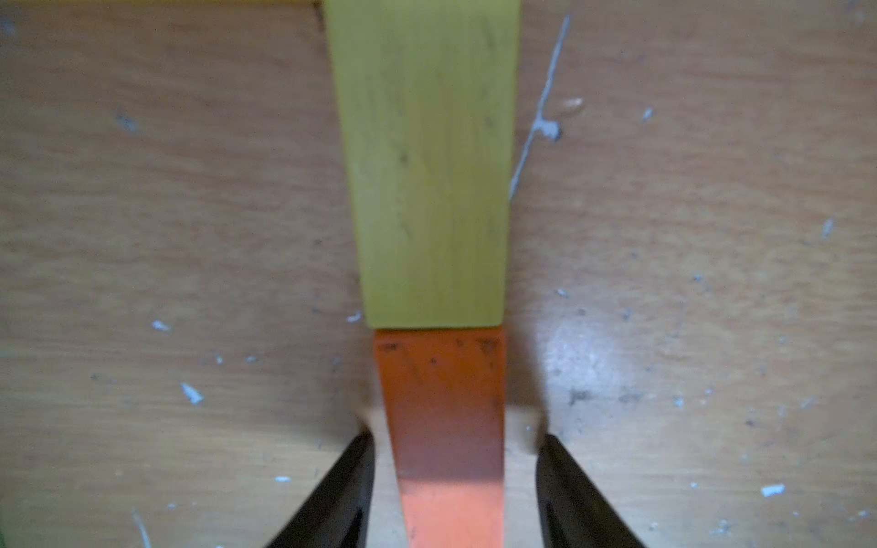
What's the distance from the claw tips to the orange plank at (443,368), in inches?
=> 1.6 inches.
